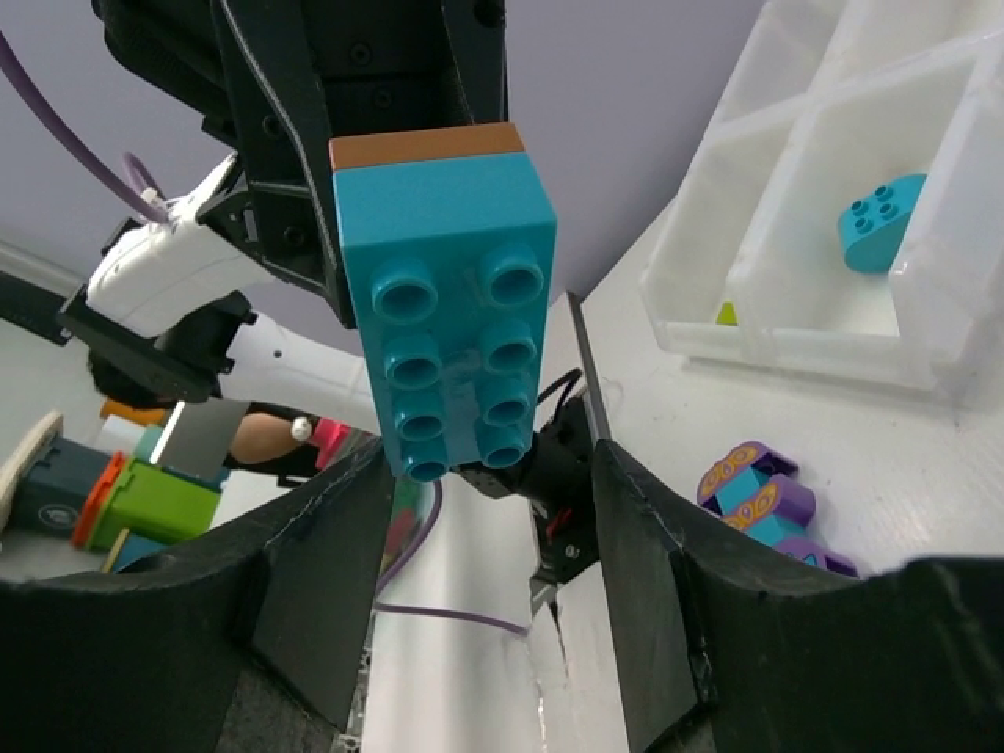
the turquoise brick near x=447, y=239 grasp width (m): 0.030
